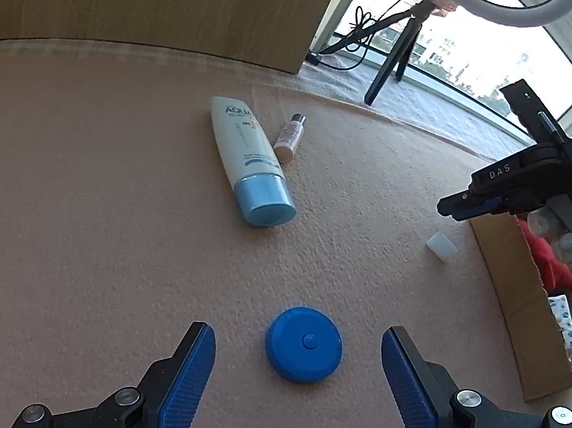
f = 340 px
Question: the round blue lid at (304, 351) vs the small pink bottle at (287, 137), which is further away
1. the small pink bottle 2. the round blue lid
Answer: 1.

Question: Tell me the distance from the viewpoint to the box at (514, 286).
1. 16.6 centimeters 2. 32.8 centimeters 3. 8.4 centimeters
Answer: 2.

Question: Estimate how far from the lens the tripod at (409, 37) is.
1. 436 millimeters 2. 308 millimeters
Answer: 1.

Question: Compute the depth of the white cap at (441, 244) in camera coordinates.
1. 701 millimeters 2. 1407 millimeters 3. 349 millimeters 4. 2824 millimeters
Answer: 3.

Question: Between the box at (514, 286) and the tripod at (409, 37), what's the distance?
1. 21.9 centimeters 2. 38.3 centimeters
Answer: 2.

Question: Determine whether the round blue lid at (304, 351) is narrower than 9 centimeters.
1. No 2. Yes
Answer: 2.

